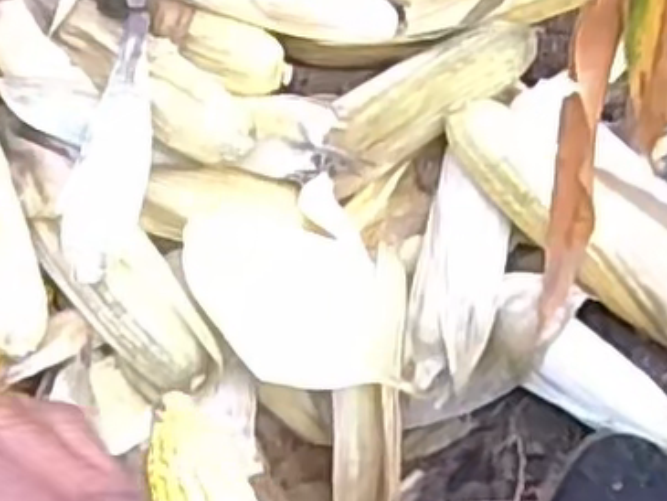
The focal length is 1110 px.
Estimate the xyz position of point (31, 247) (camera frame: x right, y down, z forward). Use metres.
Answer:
(-0.236, -0.002, 0.848)

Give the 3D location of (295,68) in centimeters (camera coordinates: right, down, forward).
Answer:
(-3.5, -16.1, 97.2)

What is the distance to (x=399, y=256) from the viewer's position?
936 millimetres

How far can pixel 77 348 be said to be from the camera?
84.0cm

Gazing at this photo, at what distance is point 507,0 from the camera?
917mm

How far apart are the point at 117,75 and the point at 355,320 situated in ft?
0.875

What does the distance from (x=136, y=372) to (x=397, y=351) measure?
20.3cm

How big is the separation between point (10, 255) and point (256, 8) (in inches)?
11.21

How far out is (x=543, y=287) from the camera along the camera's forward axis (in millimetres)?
899

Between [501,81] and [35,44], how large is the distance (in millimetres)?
395

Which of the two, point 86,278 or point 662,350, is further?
point 662,350

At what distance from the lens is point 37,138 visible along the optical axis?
0.898 metres

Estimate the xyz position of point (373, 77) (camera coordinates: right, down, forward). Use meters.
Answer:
(0.032, -0.147, 0.941)

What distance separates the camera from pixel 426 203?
96.9 centimetres

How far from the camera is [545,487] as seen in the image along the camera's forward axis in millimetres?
869

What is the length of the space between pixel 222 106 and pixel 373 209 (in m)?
0.165

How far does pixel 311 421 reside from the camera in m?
0.904

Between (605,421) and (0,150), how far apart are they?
0.507 m

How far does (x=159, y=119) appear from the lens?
2.806 ft
